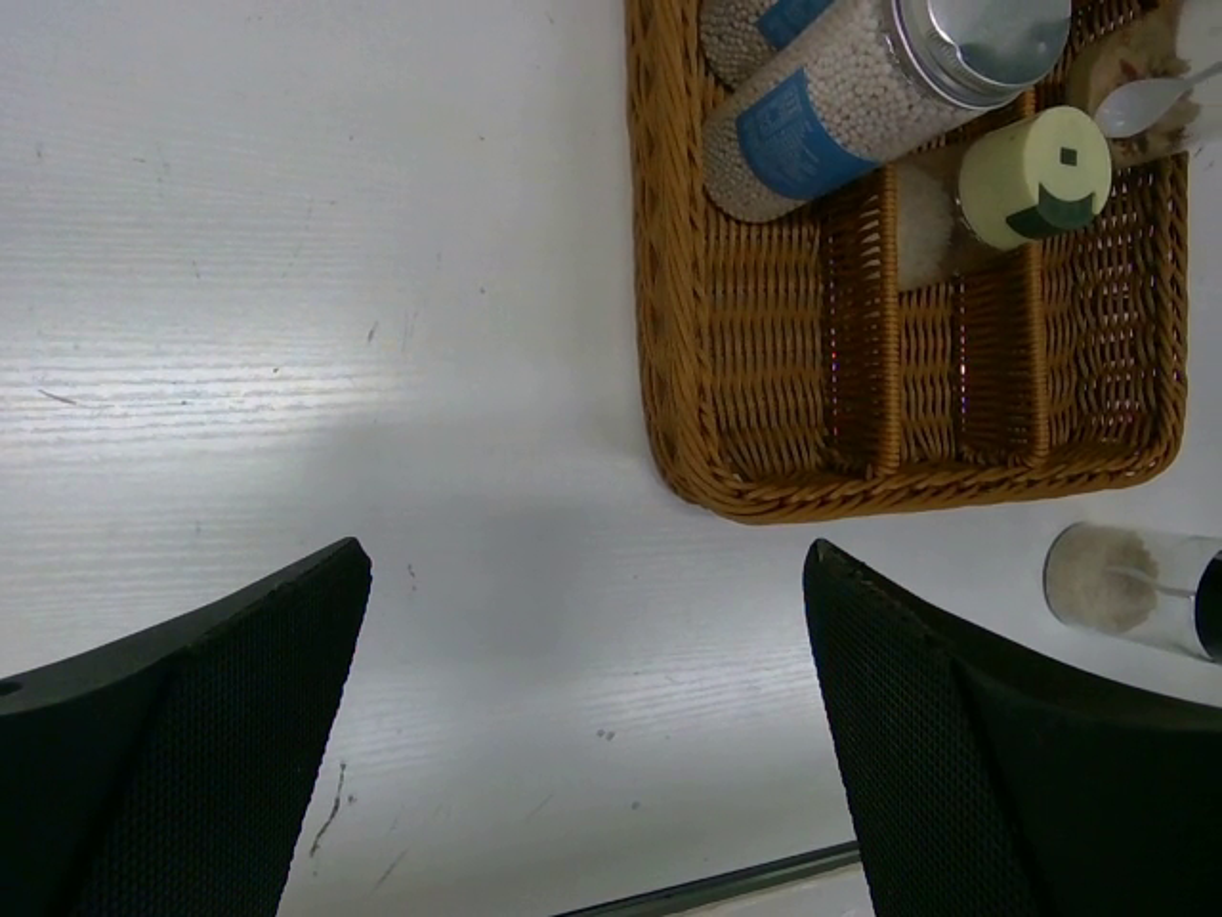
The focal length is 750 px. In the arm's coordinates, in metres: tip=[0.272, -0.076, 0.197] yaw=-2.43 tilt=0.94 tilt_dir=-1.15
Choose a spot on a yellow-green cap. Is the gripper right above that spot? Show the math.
Yellow-green cap: at (1033, 176)
Where the gripper would land: (445, 503)
Error right in the image ≈ 0.202 m
Error up in the image ≈ 0.127 m
Image right, in the arm's axes = (cos(yaw), sin(yaw)) = (cos(-2.43), sin(-2.43)) = (-0.757, -0.653)
Image up, in the arm's axes = (-sin(yaw), cos(yaw)) = (0.653, -0.757)
Move = error right × image right + error up × image up = 0.202 × (-0.757, -0.653) + 0.127 × (0.653, -0.757) = (-0.070, -0.228) m
Goal = tip + move = (0.272, -0.076) + (-0.070, -0.228) = (0.202, -0.304) m
Distance to move = √((-0.070)² + (-0.228)²) = 0.239 m
Lined up (within 0.02 m)? 0.239 ≥ 0.02, so no
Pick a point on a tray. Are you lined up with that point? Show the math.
Tray: at (812, 392)
Where the gripper would land: (445, 503)
Error right in the image ≈ 0.181 m
Error up in the image ≈ 0.054 m
Image right, in the arm's axes = (cos(yaw), sin(yaw)) = (cos(-2.43), sin(-2.43)) = (-0.757, -0.653)
Image up, in the arm's axes = (-sin(yaw), cos(yaw)) = (0.653, -0.757)
Move = error right × image right + error up × image up = 0.181 × (-0.757, -0.653) + 0.054 × (0.653, -0.757) = (-0.102, -0.159) m
Goal = tip + move = (0.272, -0.076) + (-0.102, -0.159) = (0.170, -0.235) m
Distance to move = √((-0.102)² + (-0.159)²) = 0.189 m
Lined up (within 0.02 m)? 0.189 ≥ 0.02, so no
